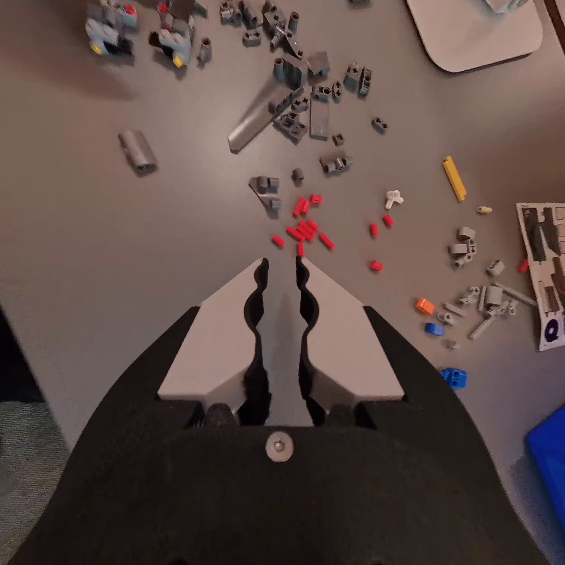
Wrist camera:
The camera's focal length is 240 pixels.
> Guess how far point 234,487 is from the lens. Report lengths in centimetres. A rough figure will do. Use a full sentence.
Point 234,487 appears at a camera distance of 4 centimetres.
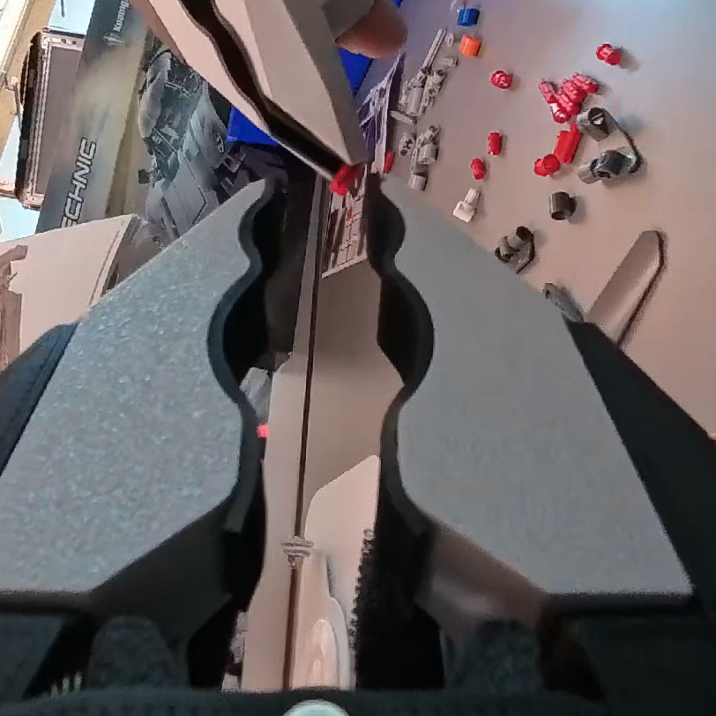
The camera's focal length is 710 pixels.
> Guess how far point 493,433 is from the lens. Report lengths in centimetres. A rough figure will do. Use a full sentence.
Point 493,433 appears at a camera distance of 8 centimetres.
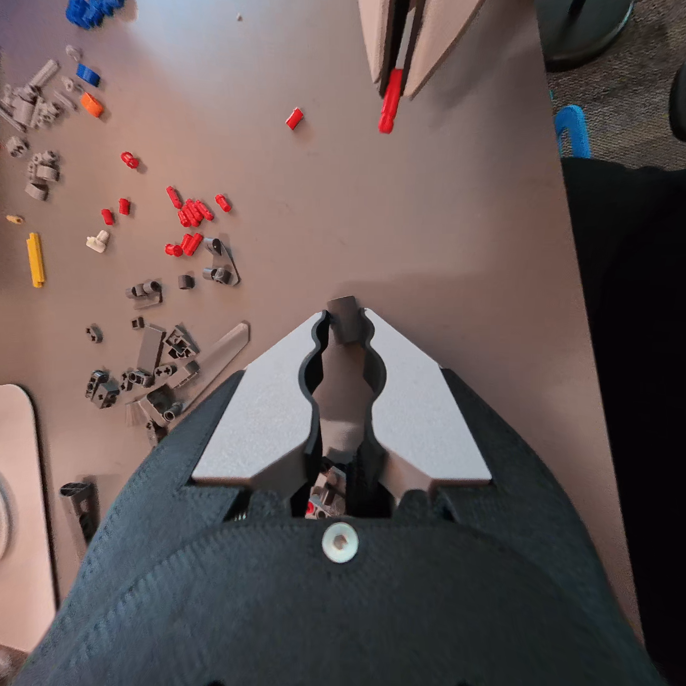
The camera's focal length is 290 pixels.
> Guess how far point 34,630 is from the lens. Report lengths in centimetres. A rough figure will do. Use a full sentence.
Point 34,630 appears at a camera distance of 24 centimetres.
